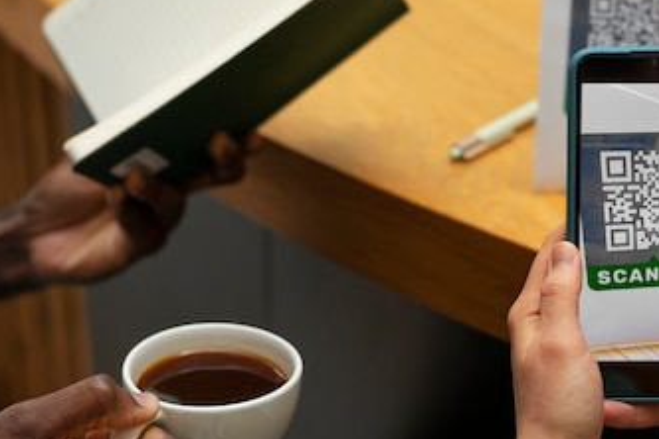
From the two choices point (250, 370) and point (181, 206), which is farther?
point (181, 206)

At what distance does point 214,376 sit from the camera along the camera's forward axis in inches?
34.1

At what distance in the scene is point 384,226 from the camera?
1049 mm

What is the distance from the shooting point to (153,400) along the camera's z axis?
2.68 ft

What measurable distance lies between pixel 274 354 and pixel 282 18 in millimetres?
247

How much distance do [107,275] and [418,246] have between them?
0.38m

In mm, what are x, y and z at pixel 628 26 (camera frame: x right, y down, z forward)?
(225, -145, 1029)

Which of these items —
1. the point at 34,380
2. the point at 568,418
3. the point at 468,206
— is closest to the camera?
the point at 568,418

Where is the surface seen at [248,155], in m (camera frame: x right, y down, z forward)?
(-0.07, -0.05, 1.13)

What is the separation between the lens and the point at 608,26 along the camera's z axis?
1.03 metres

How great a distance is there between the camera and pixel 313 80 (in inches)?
42.8

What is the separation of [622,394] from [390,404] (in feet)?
1.80

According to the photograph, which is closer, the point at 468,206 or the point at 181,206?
the point at 468,206

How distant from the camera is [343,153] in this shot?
1.10 metres

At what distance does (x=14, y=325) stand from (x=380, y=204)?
3.65 ft

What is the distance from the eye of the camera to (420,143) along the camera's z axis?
3.66 ft

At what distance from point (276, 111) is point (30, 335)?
931 mm

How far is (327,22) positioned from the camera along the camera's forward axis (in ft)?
3.34

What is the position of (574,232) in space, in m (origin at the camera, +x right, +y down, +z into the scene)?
(0.15, 0.01, 0.82)

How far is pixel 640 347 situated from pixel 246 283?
1.55 ft

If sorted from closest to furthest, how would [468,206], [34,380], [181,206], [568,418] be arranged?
[568,418], [468,206], [181,206], [34,380]

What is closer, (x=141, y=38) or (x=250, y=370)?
(x=250, y=370)

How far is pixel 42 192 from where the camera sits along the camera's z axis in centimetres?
132
